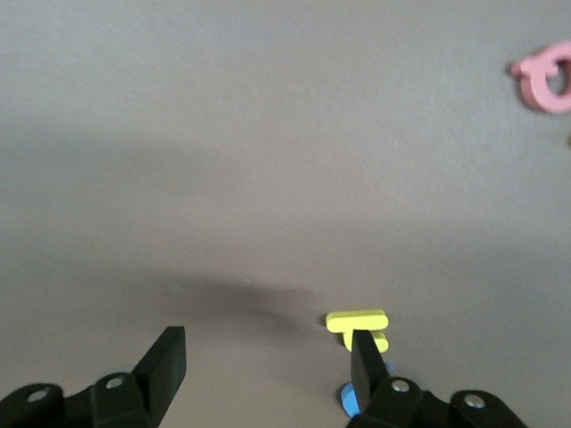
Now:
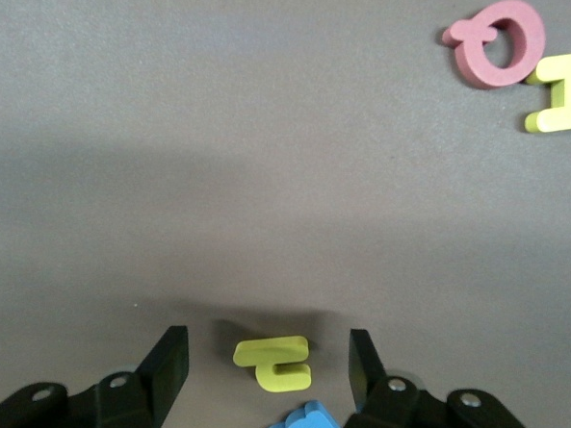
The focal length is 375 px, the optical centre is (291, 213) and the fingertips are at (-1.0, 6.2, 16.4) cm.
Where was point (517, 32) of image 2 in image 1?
out of view
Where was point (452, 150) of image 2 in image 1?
[511, 160]
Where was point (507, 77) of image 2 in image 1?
[563, 105]
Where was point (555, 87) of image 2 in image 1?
out of view
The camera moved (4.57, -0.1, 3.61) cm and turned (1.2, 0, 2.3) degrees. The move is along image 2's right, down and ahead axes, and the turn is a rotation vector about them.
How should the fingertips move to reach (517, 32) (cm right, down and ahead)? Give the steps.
In image 1: out of view, so can't triangulate
Estimated depth ≈ 14.7 cm
Right of the camera ≈ 9.0 cm
Down from the camera ≈ -7.2 cm
From the fingertips = (right, down, depth) − fingertips = (9.0, -7.2, 14.7) − (-1.0, 6.2, 16.4) = (10.0, -13.4, -1.7) cm
Between the fingers? no
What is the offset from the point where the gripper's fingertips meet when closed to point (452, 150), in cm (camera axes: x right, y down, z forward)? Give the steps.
In image 1: (511, 160)
Lens distortion: small
Without the rotation = (511, 160) rotated by (-1.2, 0, -2.3) degrees = (508, 159)
Parallax in x = 508 − 452 = 56 px
Pixels from centre = 508 − 291 = 217 px
Depth = (focal length × move right − pixels from centre × move ahead) / parallax = (375 × 4.57 − 217 × 3.61) / 56 = (1713.75 − 783.37) / 56 = 930.38 / 56 = 16.6 cm
Right of the camera = (x − centre x) × depth / focal length = (452 − 291) × 16.6 / 375 = 7.1 cm
Down from the camera = (y − centre y) × depth / focal length = (150 − 213) × 16.6 / 375 = -2.8 cm
From the fingertips = (right, down, depth) − fingertips = (7.1, -2.8, 16.6) − (-1.0, 6.2, 16.4) = (8.1, -9.0, 0.2) cm
Between the fingers? no
